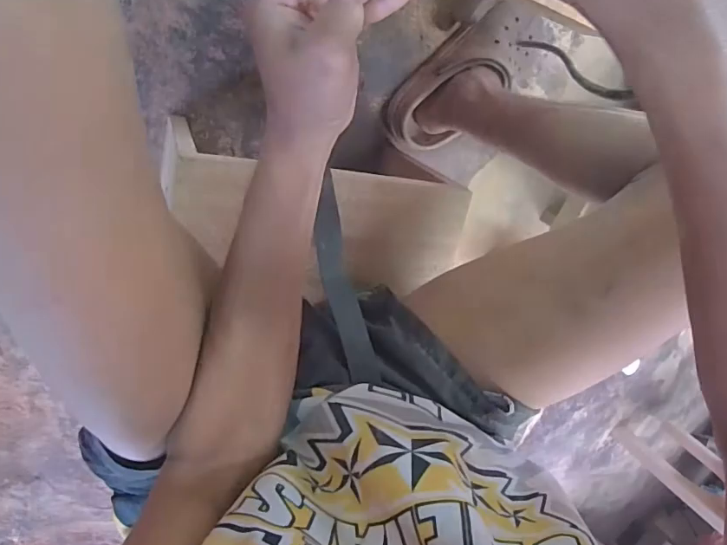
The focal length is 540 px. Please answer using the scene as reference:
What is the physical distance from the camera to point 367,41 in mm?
622

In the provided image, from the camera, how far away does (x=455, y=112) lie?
0.621m

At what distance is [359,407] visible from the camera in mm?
330

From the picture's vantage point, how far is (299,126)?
0.270m

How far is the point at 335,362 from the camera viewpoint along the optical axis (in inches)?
16.22

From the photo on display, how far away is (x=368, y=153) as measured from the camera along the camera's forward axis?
2.253ft

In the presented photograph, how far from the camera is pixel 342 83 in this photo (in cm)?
25.4

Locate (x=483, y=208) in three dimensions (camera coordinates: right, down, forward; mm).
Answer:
(186, -100, 819)

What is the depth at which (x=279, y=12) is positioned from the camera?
0.246m

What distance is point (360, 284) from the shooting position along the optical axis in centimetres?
54.8
